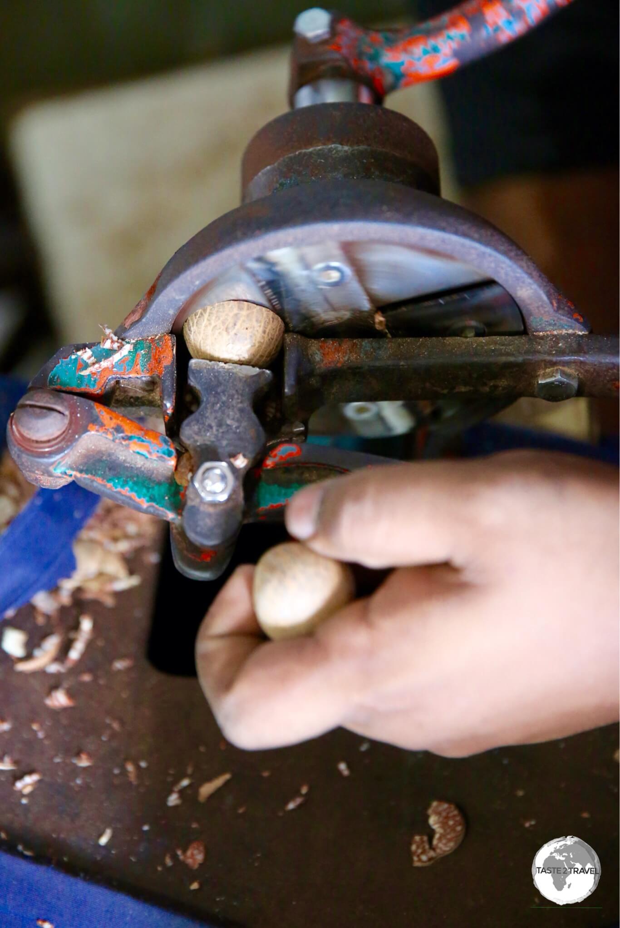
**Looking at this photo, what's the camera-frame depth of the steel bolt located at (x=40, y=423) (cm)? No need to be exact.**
42 centimetres.

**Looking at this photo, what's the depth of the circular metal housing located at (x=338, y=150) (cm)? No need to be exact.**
44 centimetres.

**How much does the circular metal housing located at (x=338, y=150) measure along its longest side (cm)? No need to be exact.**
I'd guess 7 centimetres.

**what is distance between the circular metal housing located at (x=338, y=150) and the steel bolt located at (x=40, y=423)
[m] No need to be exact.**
Just about 0.14 metres.

